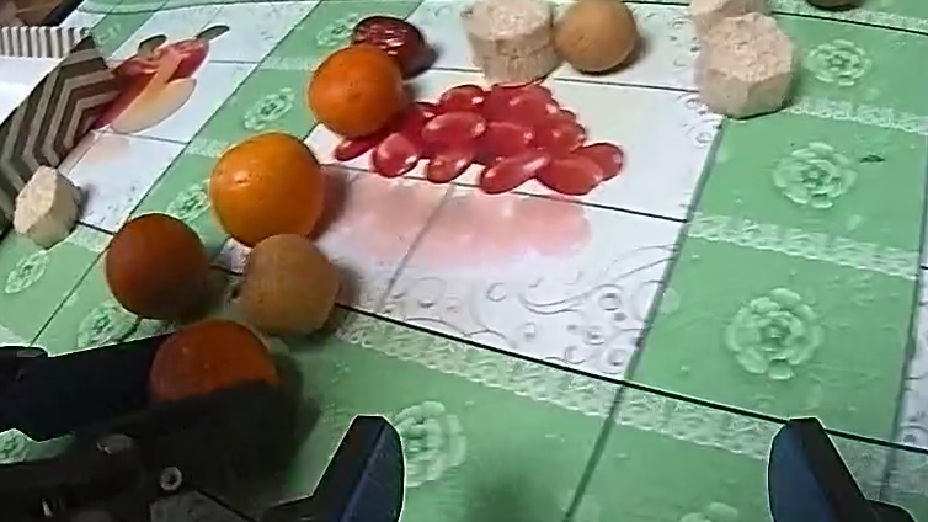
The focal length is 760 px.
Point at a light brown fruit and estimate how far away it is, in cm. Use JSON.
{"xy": [288, 292], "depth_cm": 17.3}
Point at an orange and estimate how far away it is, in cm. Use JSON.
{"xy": [267, 186], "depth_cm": 19.5}
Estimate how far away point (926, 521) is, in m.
0.126
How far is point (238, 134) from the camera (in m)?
0.260
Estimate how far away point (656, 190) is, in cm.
19.6
